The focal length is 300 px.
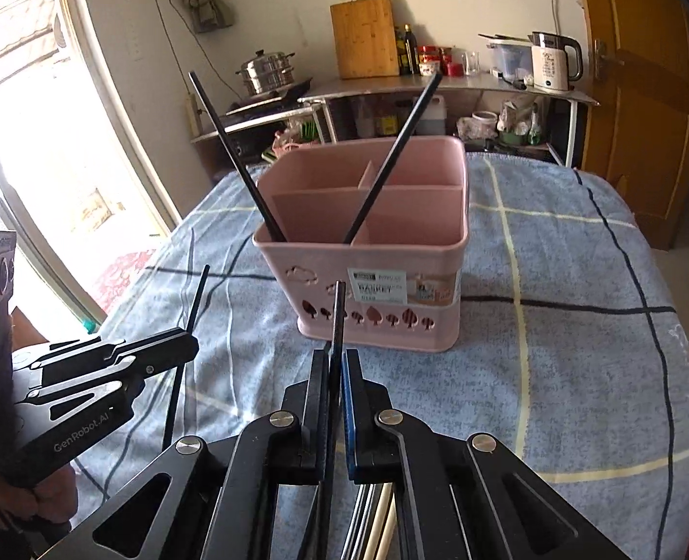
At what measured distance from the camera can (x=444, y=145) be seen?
20.1 cm

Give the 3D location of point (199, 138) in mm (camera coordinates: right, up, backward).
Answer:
(-720, 718, -1257)

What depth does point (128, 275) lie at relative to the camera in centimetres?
178.5

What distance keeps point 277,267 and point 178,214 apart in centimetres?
141.7

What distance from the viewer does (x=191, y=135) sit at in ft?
4.16

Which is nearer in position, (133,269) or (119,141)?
(119,141)

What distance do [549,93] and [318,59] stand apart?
44.91 inches

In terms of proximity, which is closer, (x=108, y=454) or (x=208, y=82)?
(x=108, y=454)

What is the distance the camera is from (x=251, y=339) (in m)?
0.28

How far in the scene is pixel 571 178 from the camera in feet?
1.16

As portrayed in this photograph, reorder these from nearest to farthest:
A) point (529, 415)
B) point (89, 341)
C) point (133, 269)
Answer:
point (89, 341)
point (529, 415)
point (133, 269)

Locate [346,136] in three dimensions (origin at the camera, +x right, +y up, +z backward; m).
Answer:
(0.017, 0.678, -1.306)

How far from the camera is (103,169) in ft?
7.77

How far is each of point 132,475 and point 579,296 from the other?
1.527 ft

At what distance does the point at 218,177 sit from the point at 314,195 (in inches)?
60.12

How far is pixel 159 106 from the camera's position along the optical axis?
1053 millimetres

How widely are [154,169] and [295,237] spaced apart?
1.33 metres

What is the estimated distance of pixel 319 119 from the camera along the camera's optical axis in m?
1.11

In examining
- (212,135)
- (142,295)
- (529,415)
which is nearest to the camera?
(529,415)

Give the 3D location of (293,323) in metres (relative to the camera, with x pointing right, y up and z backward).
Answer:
(-0.050, -0.042, -0.288)

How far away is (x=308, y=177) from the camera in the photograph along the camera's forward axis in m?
0.25

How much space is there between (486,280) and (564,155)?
1204 mm
